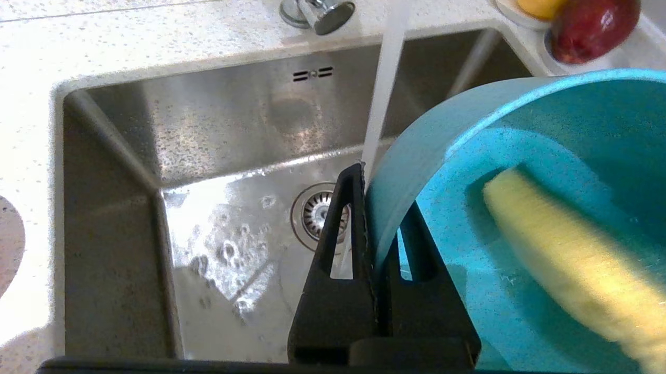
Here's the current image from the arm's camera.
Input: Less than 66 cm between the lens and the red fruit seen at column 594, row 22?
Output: yes
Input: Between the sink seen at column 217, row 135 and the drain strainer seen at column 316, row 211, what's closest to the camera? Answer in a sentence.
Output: Checking the sink seen at column 217, row 135 against the drain strainer seen at column 316, row 211, the one with less depth is the sink.
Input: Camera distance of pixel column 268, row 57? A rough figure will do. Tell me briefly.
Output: Pixel column 268, row 57 is at a depth of 37 cm.
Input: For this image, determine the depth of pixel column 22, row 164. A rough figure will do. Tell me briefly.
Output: Pixel column 22, row 164 sits 27 cm from the camera.
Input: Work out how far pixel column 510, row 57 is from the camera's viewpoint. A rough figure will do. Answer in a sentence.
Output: From the viewpoint of this photo, pixel column 510, row 57 is 43 cm away.
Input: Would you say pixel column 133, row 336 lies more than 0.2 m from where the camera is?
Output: yes
